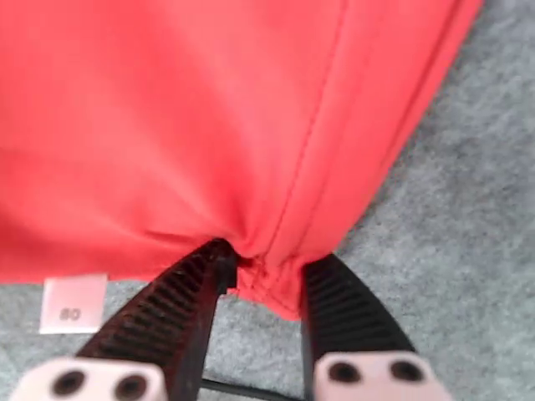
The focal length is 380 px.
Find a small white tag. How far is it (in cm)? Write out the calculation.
Location: (73, 300)
Edge pixels: (43, 304), (103, 304)
Apparent size = 103 − 43 = 60 px
Physical size ≈ 1.9 cm
Distance from the camera = focal length × physical size / apparent size = 380 × 1.9 / 60 = 12.0 cm
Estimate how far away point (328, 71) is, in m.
0.091
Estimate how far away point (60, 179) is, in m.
0.112
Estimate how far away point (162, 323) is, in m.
0.090
